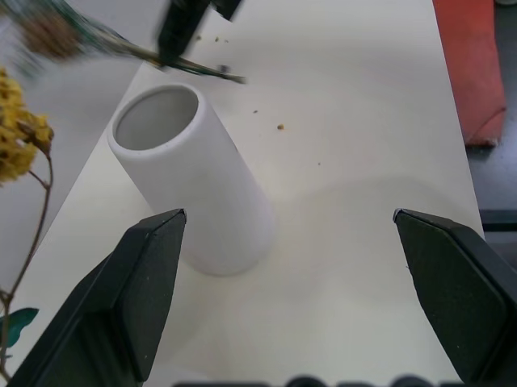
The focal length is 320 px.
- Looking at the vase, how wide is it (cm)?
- 6.3 centimetres
